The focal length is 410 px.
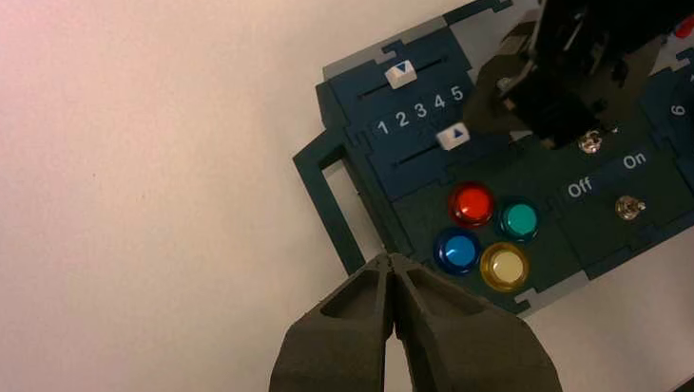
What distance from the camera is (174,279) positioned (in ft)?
1.195

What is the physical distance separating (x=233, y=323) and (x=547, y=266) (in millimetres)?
257

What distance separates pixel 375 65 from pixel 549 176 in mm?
148

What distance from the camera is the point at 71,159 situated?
0.382 m

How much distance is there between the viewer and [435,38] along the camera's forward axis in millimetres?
302

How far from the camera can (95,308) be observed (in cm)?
36.2

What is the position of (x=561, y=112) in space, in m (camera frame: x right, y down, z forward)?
(0.088, -0.034, 0.165)

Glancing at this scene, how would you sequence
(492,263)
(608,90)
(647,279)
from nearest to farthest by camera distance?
(608,90) < (492,263) < (647,279)

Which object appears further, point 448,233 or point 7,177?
point 7,177

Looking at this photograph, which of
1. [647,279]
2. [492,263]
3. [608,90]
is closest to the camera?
[608,90]

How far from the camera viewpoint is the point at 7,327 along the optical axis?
0.362 meters

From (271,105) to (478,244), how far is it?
0.226m

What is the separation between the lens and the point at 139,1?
1.326 ft

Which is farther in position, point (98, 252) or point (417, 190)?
point (98, 252)

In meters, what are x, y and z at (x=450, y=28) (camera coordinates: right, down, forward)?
(0.077, -0.125, 0.303)

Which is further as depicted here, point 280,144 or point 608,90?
point 280,144

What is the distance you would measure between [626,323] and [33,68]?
1.943ft

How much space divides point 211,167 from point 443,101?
8.43 inches

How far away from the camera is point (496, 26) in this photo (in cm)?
30.4

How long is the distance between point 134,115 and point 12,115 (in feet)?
0.370

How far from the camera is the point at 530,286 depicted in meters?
0.276

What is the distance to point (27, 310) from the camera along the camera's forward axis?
36.4cm

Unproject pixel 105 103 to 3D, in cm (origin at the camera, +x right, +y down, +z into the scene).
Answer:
(-22.5, -8.6, 38.9)
